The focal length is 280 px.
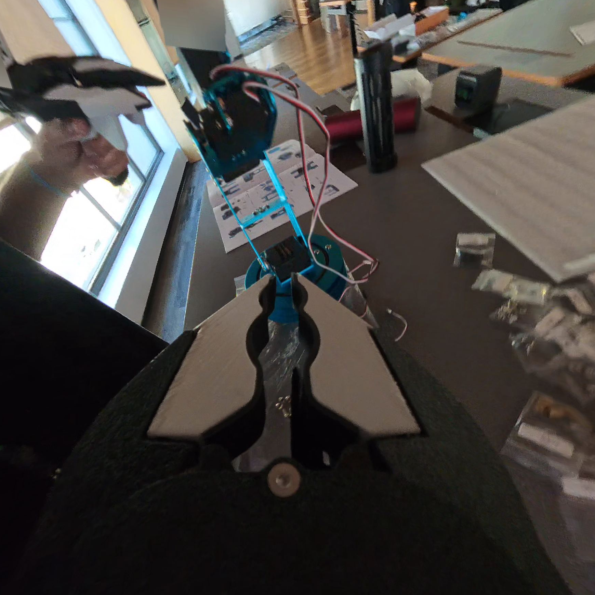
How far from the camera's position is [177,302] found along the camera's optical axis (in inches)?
91.03

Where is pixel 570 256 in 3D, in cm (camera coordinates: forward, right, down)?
(30.3, 28.6, -4.3)

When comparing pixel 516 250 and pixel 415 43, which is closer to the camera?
pixel 516 250

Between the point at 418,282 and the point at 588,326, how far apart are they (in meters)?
0.150

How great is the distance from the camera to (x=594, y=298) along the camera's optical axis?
0.886ft

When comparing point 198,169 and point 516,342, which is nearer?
point 516,342

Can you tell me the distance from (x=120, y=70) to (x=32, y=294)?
0.782 ft

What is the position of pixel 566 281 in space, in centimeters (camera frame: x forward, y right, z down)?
(29.0, 27.0, -1.5)

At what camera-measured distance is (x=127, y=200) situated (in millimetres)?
3174

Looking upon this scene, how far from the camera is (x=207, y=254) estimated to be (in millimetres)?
552

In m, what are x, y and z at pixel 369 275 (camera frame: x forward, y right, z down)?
(0.378, 0.096, -0.029)

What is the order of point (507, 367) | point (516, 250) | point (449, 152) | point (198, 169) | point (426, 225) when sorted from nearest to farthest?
point (507, 367) < point (516, 250) < point (426, 225) < point (449, 152) < point (198, 169)

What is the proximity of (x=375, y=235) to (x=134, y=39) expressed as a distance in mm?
5010

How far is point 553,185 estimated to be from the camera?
1.229 ft

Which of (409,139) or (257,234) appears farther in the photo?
(409,139)

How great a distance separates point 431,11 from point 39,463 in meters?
3.832

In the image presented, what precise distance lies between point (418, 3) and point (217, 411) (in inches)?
293.98

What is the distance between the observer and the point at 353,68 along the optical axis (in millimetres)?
5128

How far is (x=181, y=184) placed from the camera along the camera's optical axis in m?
4.113

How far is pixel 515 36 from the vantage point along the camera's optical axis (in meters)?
1.626

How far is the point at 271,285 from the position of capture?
0.415ft

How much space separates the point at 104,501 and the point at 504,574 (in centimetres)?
6.8

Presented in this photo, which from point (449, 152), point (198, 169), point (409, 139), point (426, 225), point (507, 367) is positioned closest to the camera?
point (507, 367)
